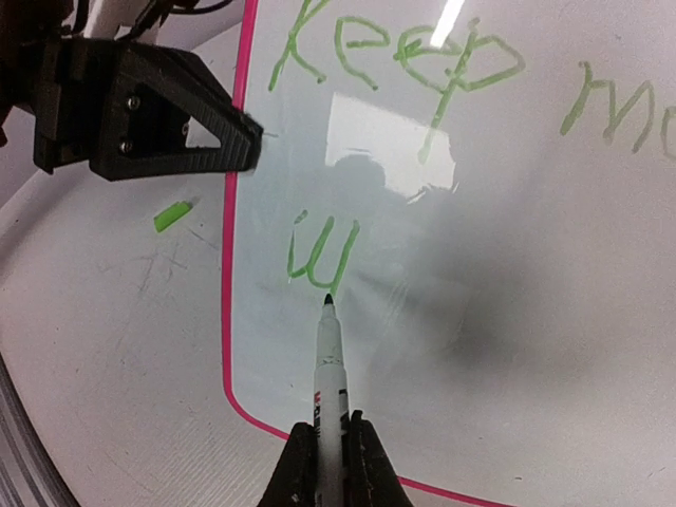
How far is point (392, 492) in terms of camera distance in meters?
0.061

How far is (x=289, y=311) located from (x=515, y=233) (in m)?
0.108

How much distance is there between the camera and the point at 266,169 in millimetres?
151

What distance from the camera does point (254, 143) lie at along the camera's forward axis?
144 mm

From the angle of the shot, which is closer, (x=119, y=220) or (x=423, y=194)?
(x=423, y=194)

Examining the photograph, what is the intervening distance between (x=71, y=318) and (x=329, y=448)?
0.344 m

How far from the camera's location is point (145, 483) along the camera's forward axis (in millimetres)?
219

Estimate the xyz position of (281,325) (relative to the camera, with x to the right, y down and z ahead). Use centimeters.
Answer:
(-2.4, 3.6, 17.9)

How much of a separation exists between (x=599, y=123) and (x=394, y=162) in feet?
0.256

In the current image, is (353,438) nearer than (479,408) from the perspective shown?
Yes

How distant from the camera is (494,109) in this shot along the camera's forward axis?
0.110m

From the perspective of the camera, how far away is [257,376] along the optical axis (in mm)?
200

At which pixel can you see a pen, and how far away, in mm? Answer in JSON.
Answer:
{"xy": [329, 370], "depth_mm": 106}

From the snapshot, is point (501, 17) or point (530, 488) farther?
point (530, 488)

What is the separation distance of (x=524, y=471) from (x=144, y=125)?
0.266 metres

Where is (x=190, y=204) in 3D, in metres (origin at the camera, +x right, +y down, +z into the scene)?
(-0.146, -0.053, 0.361)

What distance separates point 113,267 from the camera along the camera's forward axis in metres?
0.329

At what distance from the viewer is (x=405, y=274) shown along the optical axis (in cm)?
14.5
